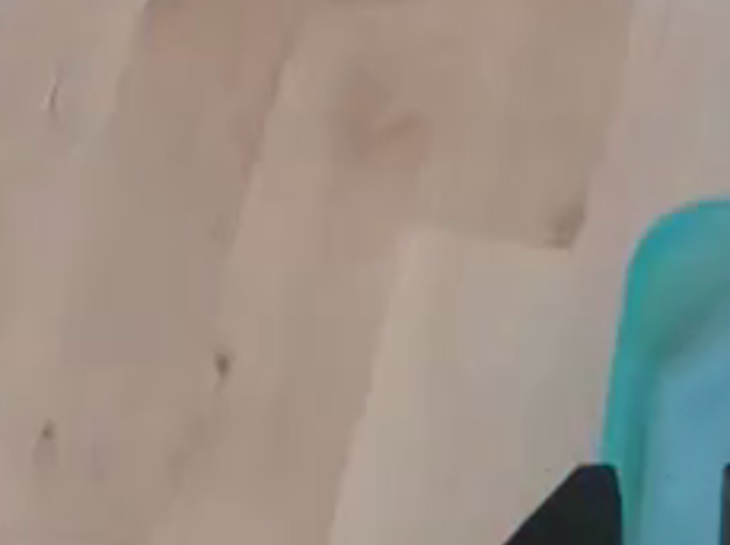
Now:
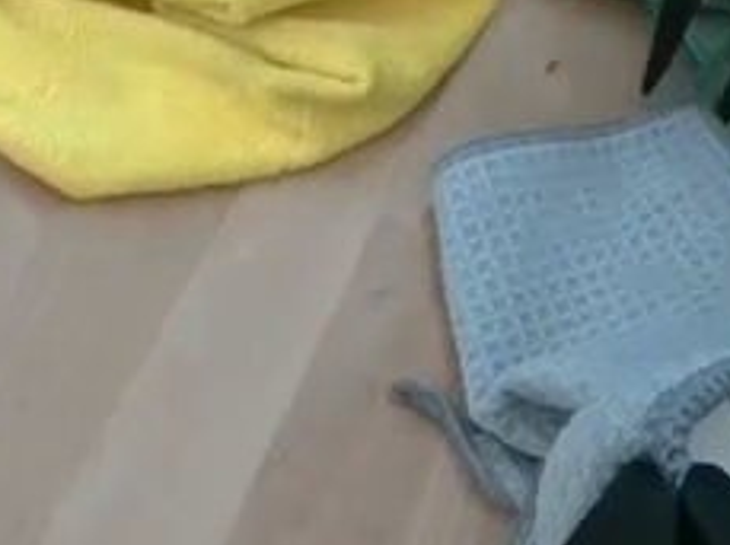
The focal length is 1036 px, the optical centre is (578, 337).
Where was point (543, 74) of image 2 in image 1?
out of view
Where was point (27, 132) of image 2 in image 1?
out of view
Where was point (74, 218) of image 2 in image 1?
out of view
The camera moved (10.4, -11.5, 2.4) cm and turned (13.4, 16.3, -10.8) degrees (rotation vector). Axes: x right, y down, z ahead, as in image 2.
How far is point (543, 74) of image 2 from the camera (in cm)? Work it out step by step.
In image 1: out of view, so can't triangulate
Estimated depth ≈ 40.4 cm
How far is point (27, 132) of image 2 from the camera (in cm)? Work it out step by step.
In image 1: out of view, so can't triangulate
Estimated depth ≈ 33.2 cm
